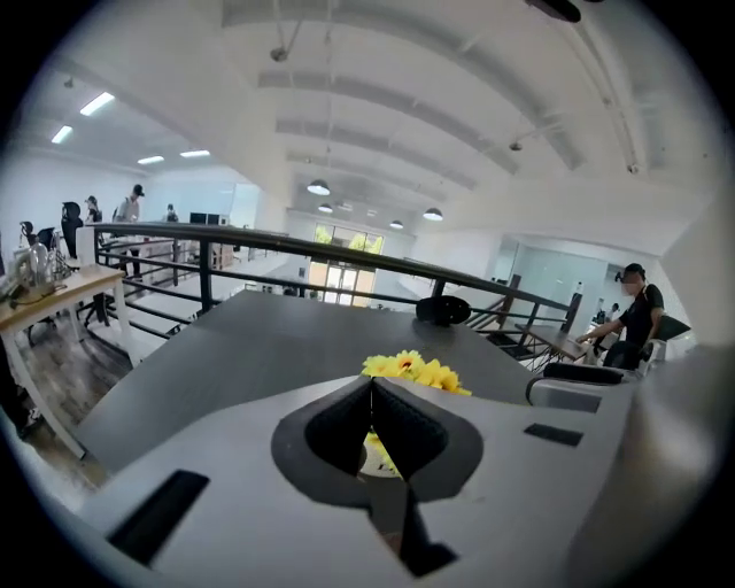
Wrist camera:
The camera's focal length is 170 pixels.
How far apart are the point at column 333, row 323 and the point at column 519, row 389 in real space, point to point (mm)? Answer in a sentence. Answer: The distance of the point at column 333, row 323 from the point at column 519, row 389 is about 707mm.
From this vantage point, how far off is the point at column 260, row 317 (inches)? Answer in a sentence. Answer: In camera coordinates, the point at column 260, row 317 has a depth of 21.9in.
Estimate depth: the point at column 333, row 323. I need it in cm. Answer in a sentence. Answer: Measured from the camera, the point at column 333, row 323 is 66.7cm away.
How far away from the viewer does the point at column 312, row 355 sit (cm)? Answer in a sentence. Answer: Relative to the camera, the point at column 312, row 355 sits at a depth of 45.4cm.
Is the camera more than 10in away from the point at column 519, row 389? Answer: Yes
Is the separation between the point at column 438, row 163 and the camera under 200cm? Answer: No
